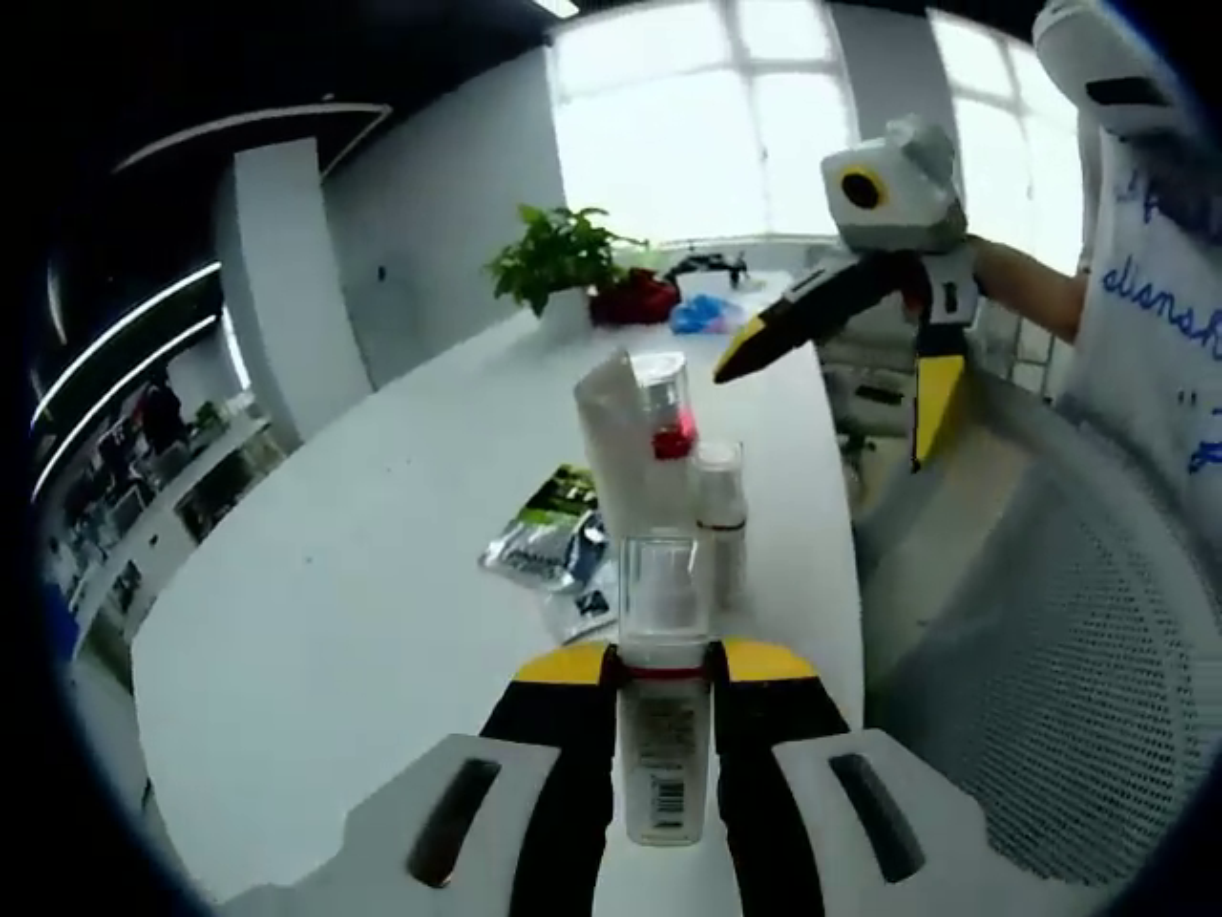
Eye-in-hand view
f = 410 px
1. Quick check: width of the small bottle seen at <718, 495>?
2.6 cm.
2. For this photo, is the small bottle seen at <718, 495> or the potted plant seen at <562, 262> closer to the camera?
The small bottle.
